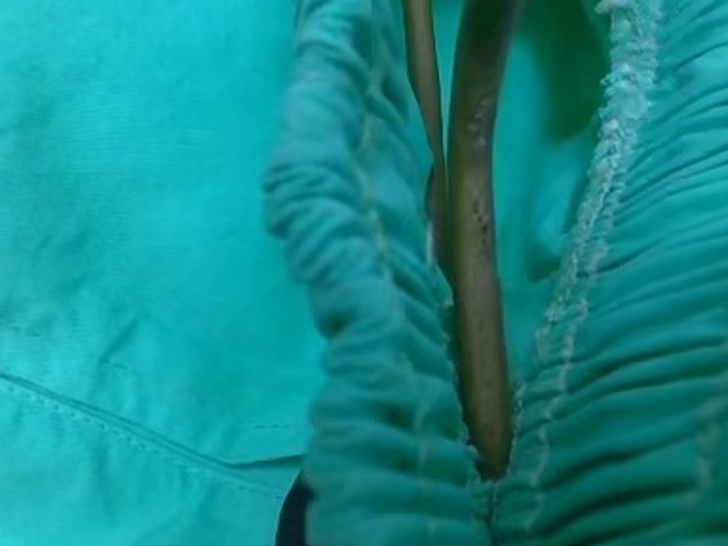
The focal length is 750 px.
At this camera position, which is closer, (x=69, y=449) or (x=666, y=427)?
(x=666, y=427)

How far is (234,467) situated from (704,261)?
3.28 inches

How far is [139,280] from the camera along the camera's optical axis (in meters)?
0.132

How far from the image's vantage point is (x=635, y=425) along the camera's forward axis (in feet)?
0.232

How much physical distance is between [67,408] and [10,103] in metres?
0.054

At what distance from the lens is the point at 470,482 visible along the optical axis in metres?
0.068

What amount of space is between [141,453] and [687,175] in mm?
95

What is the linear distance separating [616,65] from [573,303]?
0.101 feet

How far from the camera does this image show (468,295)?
0.080m

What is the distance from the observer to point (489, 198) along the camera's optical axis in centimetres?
8.5

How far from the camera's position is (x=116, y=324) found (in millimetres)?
130

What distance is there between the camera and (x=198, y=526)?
0.408 ft

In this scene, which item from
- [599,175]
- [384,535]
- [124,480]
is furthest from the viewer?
[124,480]

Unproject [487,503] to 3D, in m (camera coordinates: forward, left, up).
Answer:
(0.072, -0.012, -0.022)

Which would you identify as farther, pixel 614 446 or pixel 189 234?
pixel 189 234

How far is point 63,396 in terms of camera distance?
126mm

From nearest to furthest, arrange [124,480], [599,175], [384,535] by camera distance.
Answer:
[384,535] → [599,175] → [124,480]

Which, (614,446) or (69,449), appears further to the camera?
(69,449)

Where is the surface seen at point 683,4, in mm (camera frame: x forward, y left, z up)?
(87, -37, 31)

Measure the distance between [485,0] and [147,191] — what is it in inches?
3.02

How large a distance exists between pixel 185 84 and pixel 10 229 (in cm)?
4.0

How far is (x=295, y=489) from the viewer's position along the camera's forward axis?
68 millimetres

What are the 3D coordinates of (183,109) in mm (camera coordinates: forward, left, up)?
(135, 33, 29)
